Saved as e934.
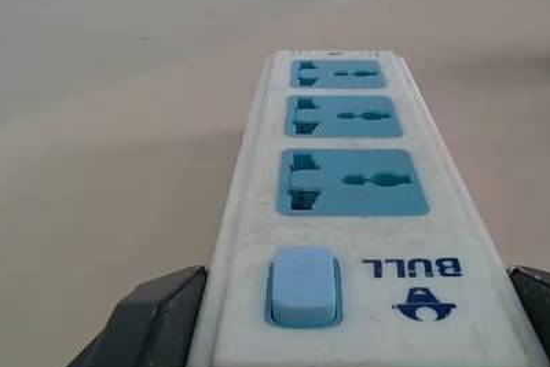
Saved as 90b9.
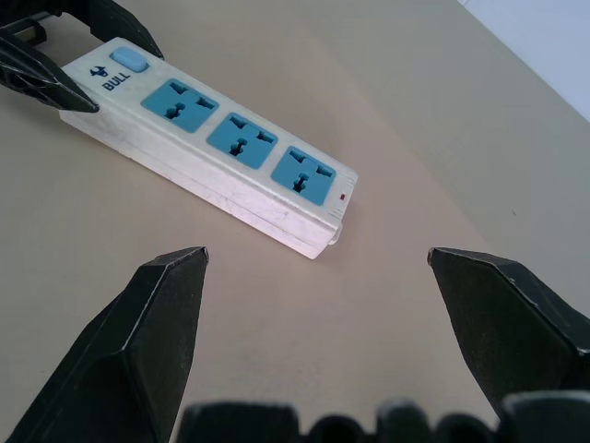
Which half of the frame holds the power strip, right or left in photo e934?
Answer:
right
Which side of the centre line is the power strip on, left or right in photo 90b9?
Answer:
left
